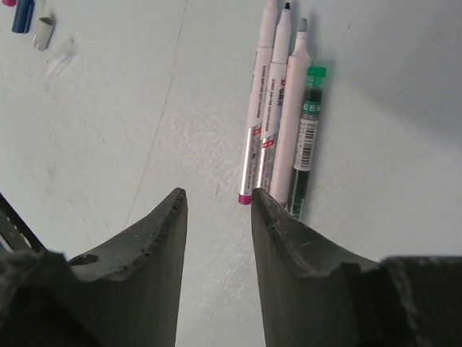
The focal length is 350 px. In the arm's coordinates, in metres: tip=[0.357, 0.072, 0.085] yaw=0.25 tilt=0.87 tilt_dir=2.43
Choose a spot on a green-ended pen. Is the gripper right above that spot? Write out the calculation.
Green-ended pen: pixel (307, 133)
Where the gripper would land: (283, 164)
Offset right in the image ≈ 0.013 m
Offset up in the image ≈ 0.018 m
Image right, in the arm's axes = (cos(yaw), sin(yaw)) = (cos(0.25), sin(0.25)) = (0.969, 0.247)
Image up, in the arm's axes = (-sin(yaw), cos(yaw)) = (-0.247, 0.969)
Move = offset right · image right + offset up · image up = 0.013 · (0.969, 0.247) + 0.018 · (-0.247, 0.969) = (0.008, 0.021) m
Goal = tip + move = (0.357, 0.072) + (0.008, 0.021) = (0.365, 0.093) m
Distance to move = √(0.008² + 0.021²) = 0.022 m
Lined up (within 0.02 m)? 0.022 ≥ 0.02, so no
